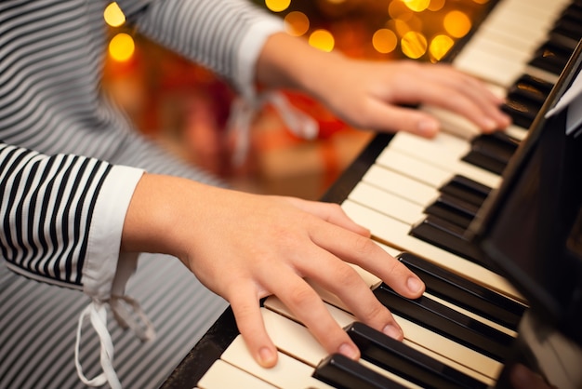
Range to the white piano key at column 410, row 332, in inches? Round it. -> 20 in
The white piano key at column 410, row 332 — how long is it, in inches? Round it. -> 5 in
